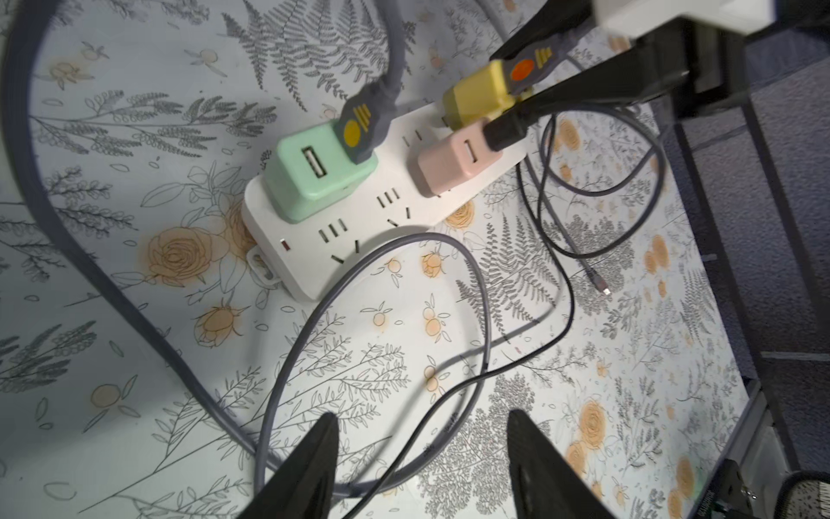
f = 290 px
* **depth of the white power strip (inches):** 6.1
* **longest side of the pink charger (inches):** 1.7
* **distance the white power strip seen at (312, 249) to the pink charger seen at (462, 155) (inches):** 3.8
